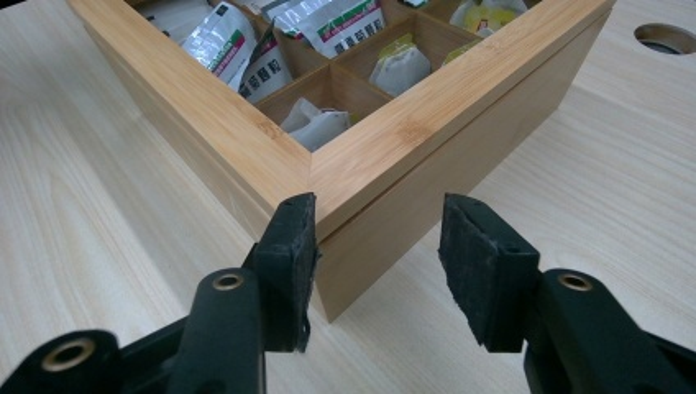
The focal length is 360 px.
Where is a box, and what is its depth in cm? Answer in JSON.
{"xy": [430, 138], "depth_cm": 13.1}
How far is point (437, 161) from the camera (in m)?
0.15
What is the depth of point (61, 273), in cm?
20.6
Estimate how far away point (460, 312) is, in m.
0.18
